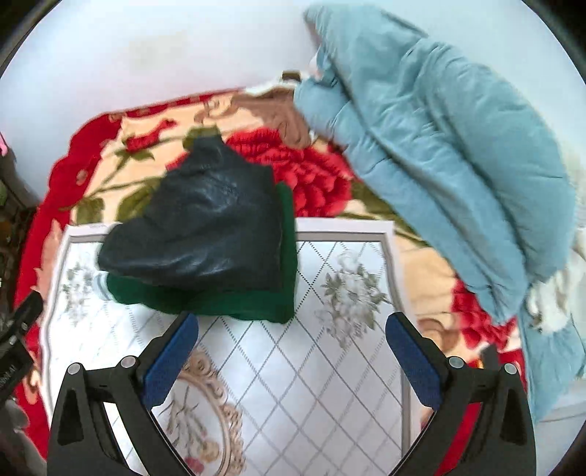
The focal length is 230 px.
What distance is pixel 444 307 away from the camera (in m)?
0.275

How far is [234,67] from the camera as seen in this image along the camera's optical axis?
56.7 centimetres

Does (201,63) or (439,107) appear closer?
(439,107)

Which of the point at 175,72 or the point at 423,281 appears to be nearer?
the point at 423,281

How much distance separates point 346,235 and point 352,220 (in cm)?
3.1

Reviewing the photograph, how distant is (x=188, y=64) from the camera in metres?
0.521

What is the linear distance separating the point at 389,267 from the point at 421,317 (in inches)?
3.52

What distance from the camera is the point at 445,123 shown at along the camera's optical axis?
26.2 centimetres

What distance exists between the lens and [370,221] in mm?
339

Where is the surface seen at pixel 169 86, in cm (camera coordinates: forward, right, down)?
(57.9, -42.5, -57.4)

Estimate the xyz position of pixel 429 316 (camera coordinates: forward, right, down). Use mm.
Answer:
(269, 203, 100)

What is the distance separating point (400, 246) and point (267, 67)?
698 millimetres

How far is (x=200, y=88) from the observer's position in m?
0.616

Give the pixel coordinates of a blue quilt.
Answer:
(440, 154)

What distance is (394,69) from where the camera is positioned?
288 millimetres

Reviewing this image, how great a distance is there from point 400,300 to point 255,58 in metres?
0.786

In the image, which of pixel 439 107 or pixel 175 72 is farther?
pixel 175 72

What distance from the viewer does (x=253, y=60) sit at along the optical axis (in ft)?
1.820
